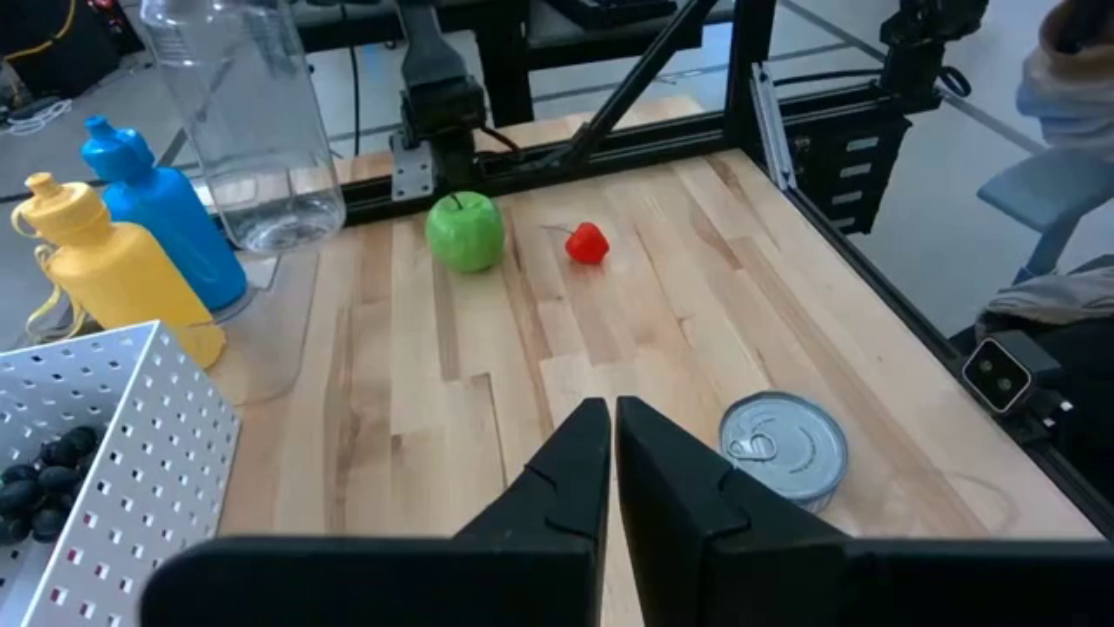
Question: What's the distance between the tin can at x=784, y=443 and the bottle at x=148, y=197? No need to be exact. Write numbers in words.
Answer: Fifty-six centimetres.

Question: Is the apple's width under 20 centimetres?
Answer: Yep.

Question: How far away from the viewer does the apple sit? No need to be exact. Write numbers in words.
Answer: Fifty-five centimetres.

